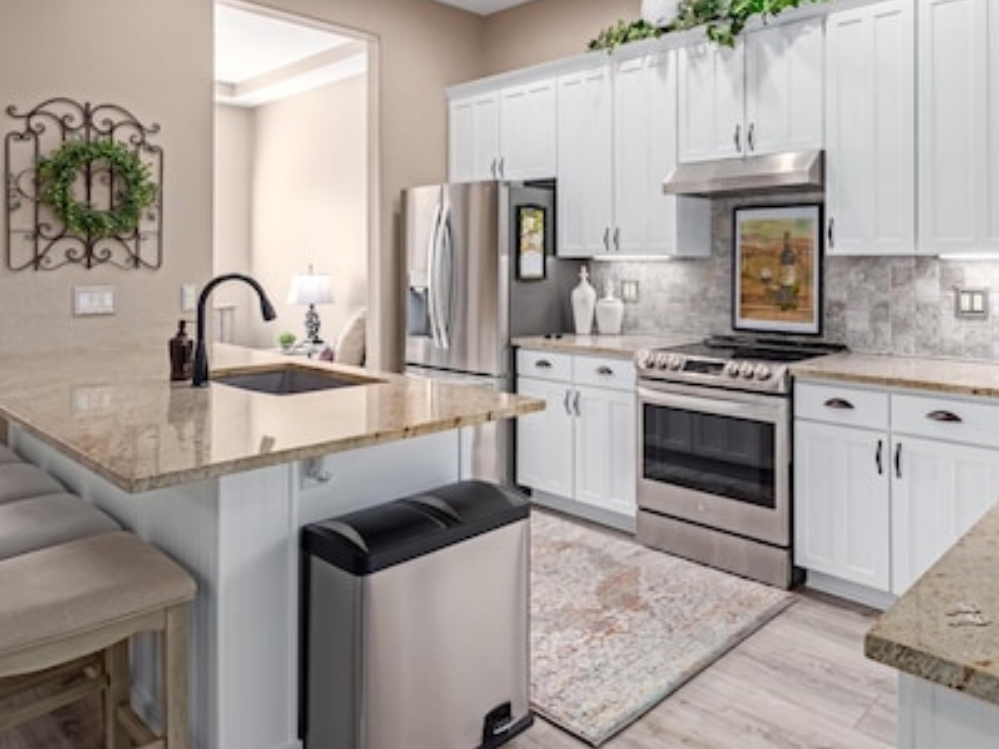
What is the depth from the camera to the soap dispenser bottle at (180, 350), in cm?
264.1
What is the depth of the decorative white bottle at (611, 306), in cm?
452.0
